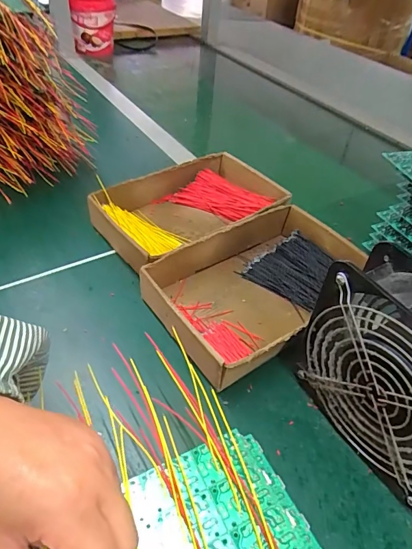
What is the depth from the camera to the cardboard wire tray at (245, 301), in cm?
43.8
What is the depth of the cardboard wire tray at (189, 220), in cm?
53.4
